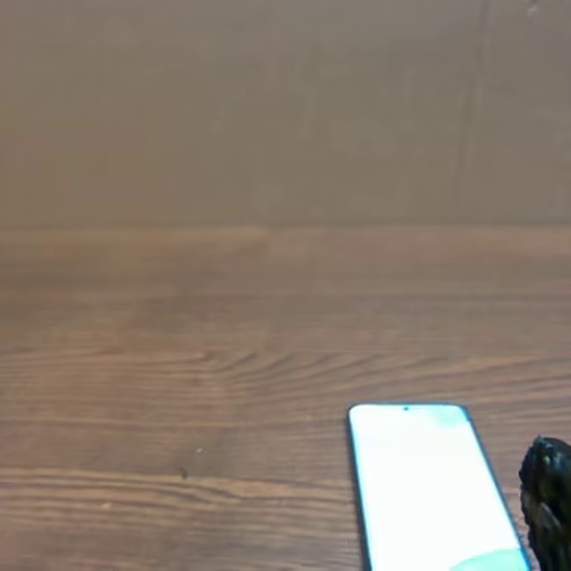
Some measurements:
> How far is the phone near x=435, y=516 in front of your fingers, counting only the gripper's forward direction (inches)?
Along where the gripper points, the separation between its tips and the phone near x=435, y=516 is 4.6 inches.
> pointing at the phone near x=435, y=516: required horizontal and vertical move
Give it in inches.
To aim the arm at the phone near x=435, y=516, jog it 4.0 inches right and 6.0 inches down.
